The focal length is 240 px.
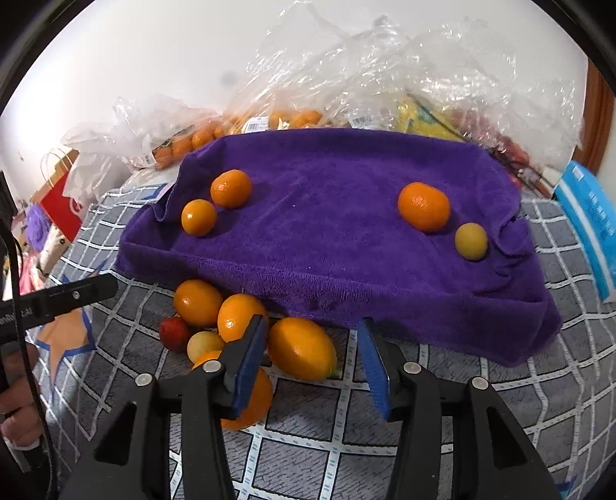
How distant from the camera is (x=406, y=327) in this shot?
0.389 ft

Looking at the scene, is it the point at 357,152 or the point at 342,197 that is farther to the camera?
the point at 357,152

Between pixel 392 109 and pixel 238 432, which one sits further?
pixel 392 109

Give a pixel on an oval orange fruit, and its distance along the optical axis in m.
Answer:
(302, 348), 0.109 m

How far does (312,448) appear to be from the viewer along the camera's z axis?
0.097 meters

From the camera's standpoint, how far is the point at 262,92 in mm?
288

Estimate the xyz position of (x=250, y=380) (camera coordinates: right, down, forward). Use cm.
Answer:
(-2.3, 4.4, 7.8)

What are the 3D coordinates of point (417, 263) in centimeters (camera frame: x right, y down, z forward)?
(7.4, 0.1, 15.6)

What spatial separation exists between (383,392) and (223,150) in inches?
12.29

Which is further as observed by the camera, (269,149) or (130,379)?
(269,149)

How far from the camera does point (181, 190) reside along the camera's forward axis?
0.216 m

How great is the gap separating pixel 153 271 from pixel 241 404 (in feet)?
0.500

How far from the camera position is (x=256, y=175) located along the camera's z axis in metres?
0.257

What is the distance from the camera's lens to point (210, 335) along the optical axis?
0.128 m

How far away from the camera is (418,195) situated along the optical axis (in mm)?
157

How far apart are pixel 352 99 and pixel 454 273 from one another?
0.259 meters

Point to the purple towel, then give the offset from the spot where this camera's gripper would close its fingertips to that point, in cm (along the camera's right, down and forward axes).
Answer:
[327,230], offset (1.1, -6.2, 5.7)

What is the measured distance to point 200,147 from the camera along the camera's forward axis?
0.346 meters

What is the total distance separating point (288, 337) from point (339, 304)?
1.26 inches
